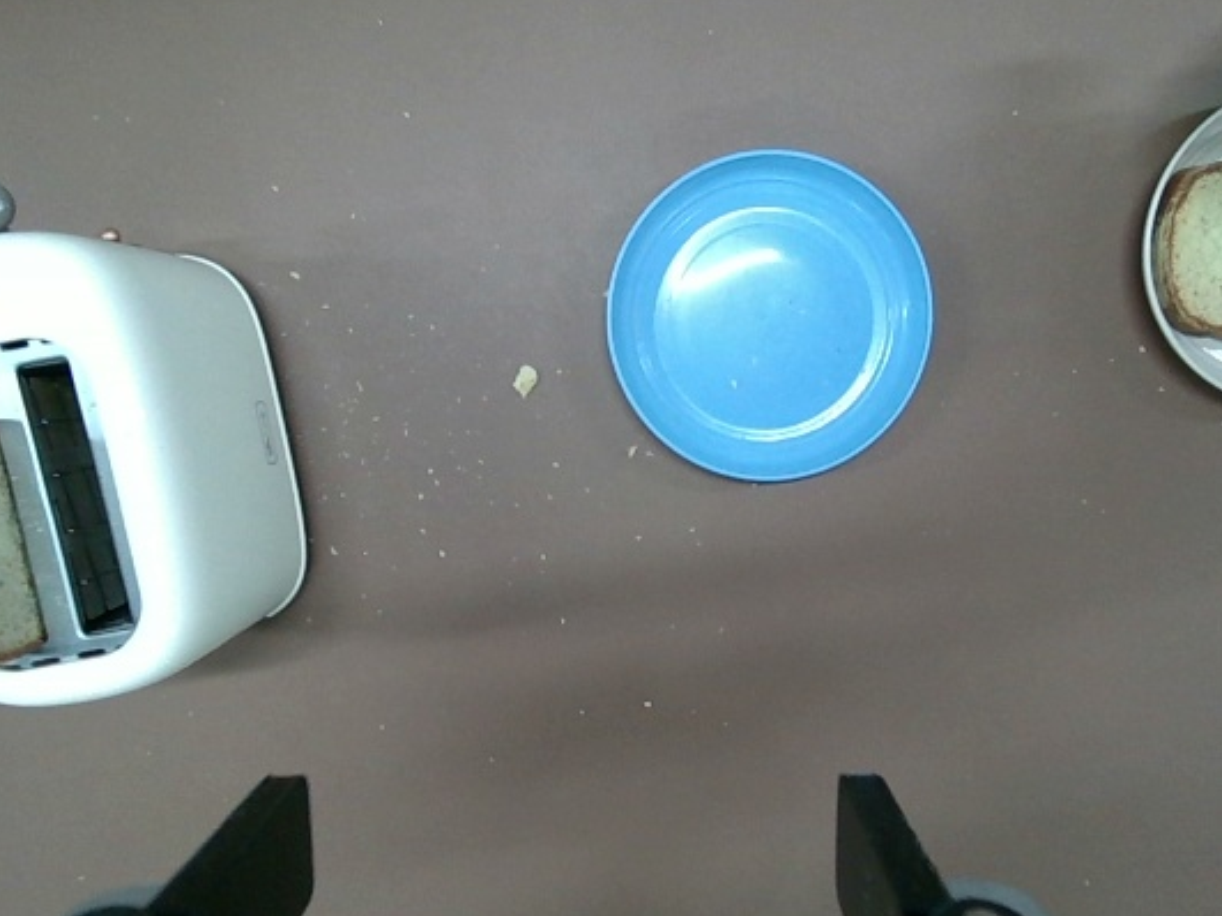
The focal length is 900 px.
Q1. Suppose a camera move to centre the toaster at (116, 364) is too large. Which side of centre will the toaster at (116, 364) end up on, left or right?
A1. right

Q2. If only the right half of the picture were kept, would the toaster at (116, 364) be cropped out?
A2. yes

